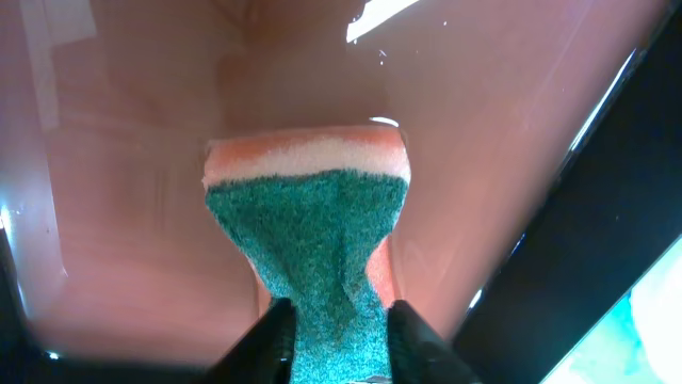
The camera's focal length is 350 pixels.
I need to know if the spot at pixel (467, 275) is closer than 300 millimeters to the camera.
yes

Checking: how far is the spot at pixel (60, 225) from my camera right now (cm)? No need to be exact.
It's 11 centimeters away.

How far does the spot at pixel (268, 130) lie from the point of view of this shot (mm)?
Approximately 103 millimeters.

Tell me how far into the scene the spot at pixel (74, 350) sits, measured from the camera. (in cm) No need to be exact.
The depth is 14 centimeters.

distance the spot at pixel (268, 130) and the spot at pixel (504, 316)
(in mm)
Around 110 millimeters.

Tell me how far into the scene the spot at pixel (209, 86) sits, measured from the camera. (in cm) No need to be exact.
The depth is 10 centimeters.

